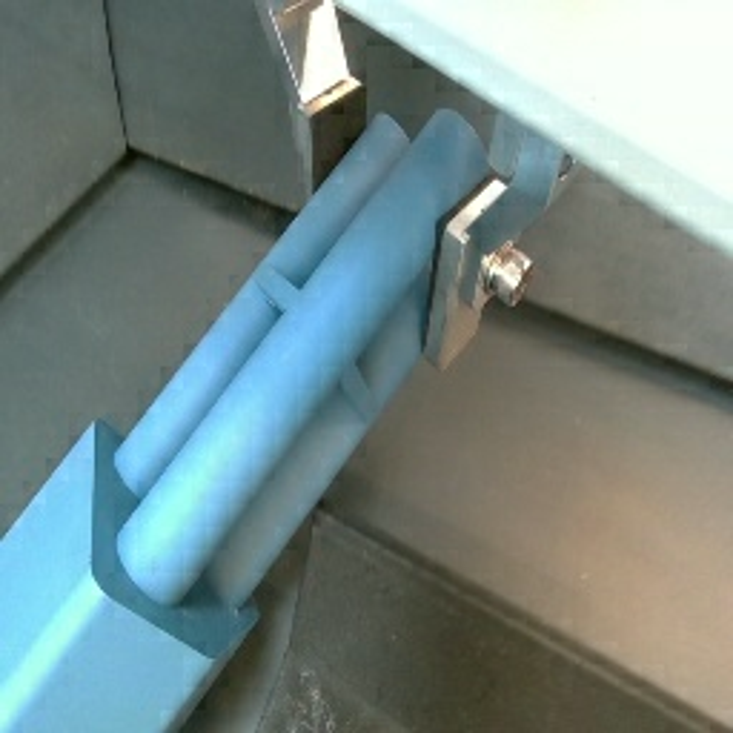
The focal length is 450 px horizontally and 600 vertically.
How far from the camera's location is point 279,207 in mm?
254

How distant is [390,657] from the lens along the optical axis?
0.443ft

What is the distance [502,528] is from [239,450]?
108 millimetres

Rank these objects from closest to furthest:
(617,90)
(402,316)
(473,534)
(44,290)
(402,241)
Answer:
(617,90) → (402,241) → (402,316) → (473,534) → (44,290)

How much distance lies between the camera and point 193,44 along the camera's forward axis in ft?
0.855

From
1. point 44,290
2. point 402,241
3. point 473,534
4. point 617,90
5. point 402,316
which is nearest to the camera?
point 617,90

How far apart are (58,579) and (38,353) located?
14.5cm

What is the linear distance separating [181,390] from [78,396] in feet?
0.342

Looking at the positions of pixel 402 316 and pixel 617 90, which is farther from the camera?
pixel 402 316

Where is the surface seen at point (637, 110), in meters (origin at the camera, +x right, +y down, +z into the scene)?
(0.038, -0.026, 0.060)

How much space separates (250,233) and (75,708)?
191 mm

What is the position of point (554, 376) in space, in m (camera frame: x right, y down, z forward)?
(0.090, 0.002, 0.205)

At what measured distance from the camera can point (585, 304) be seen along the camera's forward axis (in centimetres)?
20.5

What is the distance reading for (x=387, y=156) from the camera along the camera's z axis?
14.3 centimetres

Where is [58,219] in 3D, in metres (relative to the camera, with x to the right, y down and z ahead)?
(-0.170, -0.064, 0.252)

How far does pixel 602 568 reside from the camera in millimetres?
164

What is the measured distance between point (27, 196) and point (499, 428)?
0.261 metres

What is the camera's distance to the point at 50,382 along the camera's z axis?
0.207 meters

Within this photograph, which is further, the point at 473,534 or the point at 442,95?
the point at 442,95

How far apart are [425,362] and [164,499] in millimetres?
130

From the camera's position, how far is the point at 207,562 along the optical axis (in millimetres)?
114

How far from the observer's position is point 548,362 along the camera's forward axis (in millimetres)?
209

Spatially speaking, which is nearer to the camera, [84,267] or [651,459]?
[651,459]
